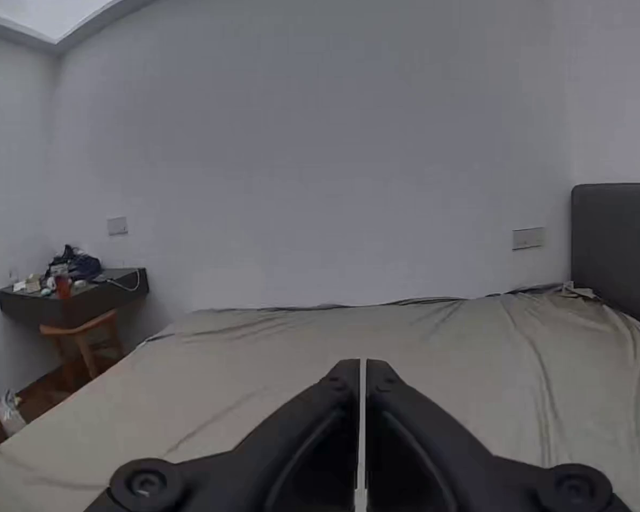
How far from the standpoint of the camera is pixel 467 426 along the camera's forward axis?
0.556 m

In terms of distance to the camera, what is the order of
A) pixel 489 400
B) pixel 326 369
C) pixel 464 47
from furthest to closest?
pixel 464 47, pixel 326 369, pixel 489 400

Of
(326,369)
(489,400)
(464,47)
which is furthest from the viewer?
(464,47)

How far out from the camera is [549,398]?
0.546m

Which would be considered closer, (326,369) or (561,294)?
(326,369)

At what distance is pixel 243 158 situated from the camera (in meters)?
1.365

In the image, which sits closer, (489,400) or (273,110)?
(489,400)

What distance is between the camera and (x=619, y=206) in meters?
0.759

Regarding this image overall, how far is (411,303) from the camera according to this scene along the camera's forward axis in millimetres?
1354

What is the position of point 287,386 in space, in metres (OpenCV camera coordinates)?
(-0.100, 0.376, 0.836)

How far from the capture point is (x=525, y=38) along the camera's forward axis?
100.0cm

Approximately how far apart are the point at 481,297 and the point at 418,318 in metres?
0.390

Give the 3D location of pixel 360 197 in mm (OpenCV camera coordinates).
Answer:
(175, -254, 1314)

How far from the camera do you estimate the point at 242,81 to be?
129.1 centimetres

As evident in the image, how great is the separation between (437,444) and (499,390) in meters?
0.781

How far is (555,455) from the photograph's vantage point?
38.6cm

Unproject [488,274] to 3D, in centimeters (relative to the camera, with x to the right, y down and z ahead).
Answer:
(78.5, 9.7, 128.4)

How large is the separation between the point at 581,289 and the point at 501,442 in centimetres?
100.7

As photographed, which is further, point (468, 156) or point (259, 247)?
point (259, 247)

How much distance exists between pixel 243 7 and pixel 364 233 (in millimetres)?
1337

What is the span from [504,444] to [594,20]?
1573 millimetres

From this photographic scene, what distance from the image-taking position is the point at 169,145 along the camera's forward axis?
4.646ft

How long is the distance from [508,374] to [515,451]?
292 millimetres
